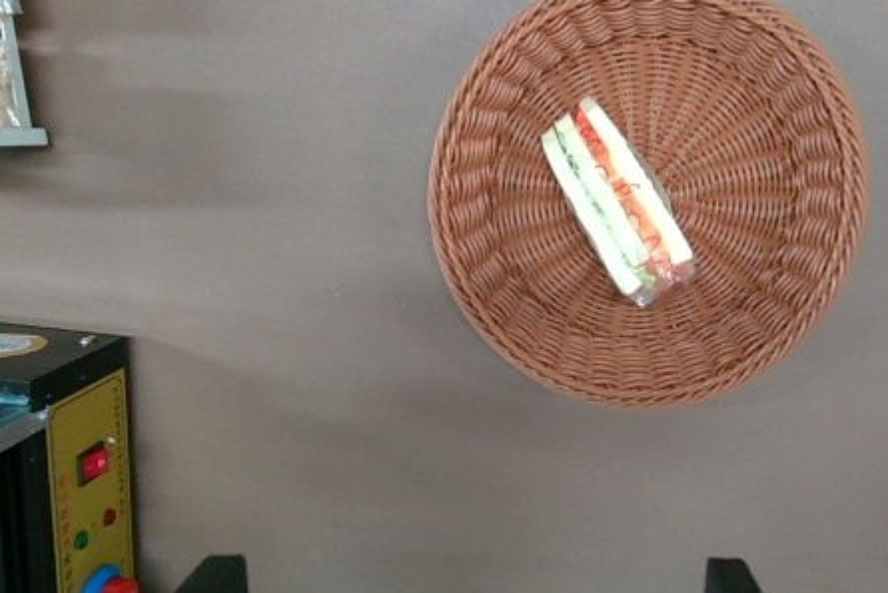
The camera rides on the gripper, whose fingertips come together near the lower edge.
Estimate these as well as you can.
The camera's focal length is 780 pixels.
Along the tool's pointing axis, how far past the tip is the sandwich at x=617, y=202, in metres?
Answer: approx. 0.339 m
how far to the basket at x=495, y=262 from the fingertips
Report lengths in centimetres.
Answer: approx. 42.1 cm
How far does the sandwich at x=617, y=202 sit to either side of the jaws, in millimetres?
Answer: right: 63 mm
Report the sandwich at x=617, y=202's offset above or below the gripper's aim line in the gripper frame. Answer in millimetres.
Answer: up: 72 mm
